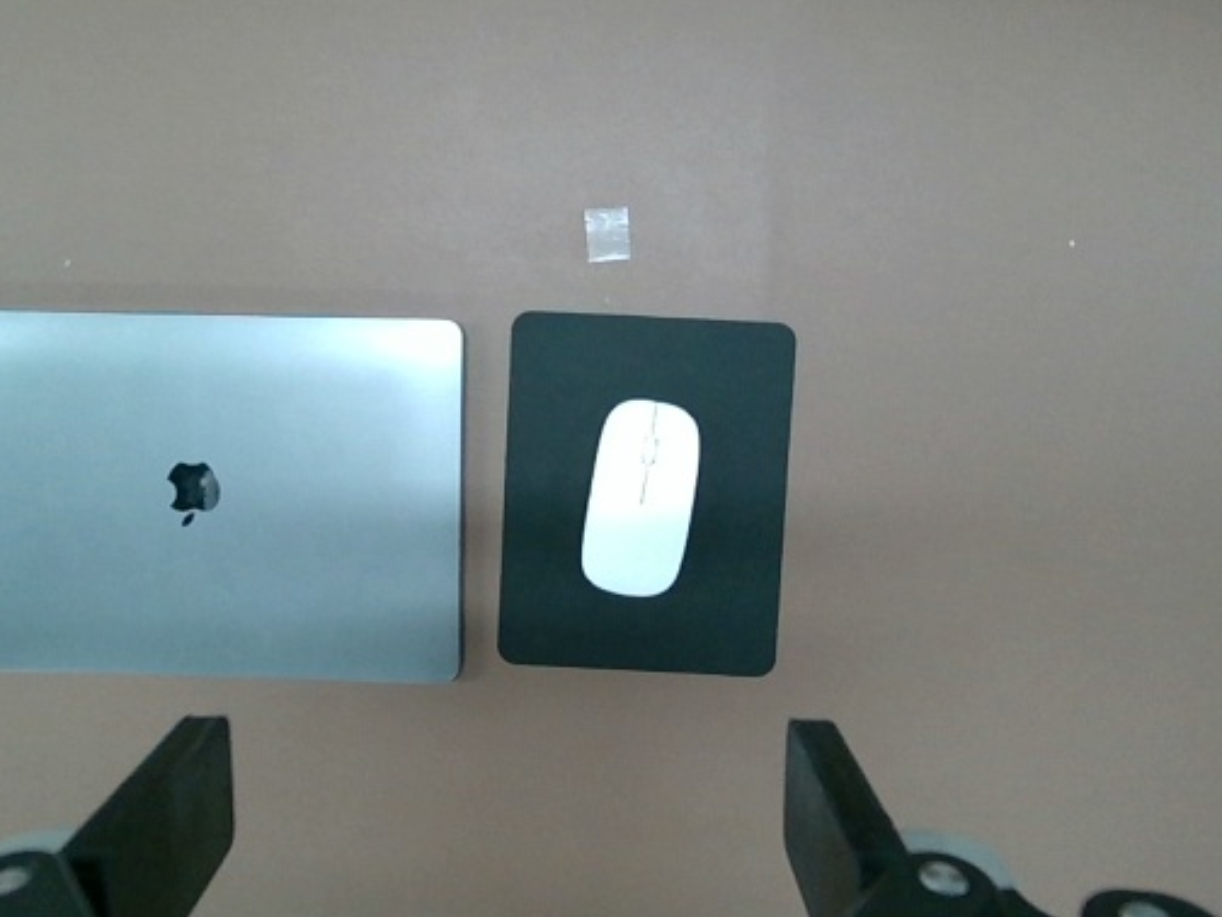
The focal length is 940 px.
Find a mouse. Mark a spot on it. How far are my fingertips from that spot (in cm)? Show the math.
Where the fingertips would meet: at (511, 742), depth ≈ 16.4 cm
Mouse: at (651, 442), depth ≈ 54.1 cm
Ahead = object depth − fingertip depth = 54.1 − 16.4 = 37.7 cm
Right of the fingertips ≈ 5.7 cm
Down from the fingertips ≈ -3.0 cm
Distance = √(ahead² + right² + down²) = √(37.7² + 5.7² + (-3.0)²) = 38.2 cm
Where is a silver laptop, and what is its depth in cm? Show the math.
Location: (187, 496)
Opposite edges: (197, 672), (203, 316)
Apparent size = √((203 − 197)² + (672 − 316)²) = 356 px
Actual size ≈ 20.9 cm
Distance = focal length × actual size / apparent size = 940 × 20.9 / 356 = 55.2 cm
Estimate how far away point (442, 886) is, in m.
0.561
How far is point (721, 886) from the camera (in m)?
0.557
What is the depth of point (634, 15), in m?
0.530
